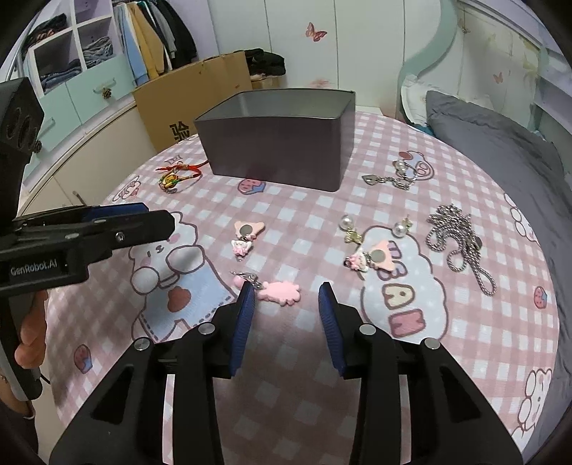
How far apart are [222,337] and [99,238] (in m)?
0.075

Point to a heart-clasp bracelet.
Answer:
(390,179)

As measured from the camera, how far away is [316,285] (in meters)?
0.134

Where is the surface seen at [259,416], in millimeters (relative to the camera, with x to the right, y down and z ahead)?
(-14, 96, 85)

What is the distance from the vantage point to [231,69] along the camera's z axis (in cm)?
69.2

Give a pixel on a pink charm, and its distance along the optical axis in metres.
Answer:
(281, 292), 0.130 metres

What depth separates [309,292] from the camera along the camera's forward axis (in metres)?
0.131

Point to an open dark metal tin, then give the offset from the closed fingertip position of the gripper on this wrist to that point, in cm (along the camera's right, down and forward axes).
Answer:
[275,157], offset (-1.0, -10.1, 5.5)

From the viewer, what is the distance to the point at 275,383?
98mm

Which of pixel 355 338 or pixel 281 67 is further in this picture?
pixel 281 67

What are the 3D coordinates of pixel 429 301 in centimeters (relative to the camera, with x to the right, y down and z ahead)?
(9.1, 4.3, 11.3)

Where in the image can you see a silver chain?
(457, 236)

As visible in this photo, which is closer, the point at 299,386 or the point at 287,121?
the point at 299,386

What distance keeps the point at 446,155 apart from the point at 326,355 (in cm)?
27.1

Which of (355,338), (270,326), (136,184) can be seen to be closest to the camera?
(355,338)

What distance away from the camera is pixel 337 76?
41.89 inches

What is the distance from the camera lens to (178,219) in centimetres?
19.1

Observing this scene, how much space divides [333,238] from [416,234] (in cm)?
6.6

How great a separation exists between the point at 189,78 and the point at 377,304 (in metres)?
0.858

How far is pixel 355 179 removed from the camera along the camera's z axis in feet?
0.644

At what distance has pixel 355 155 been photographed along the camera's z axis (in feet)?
0.732
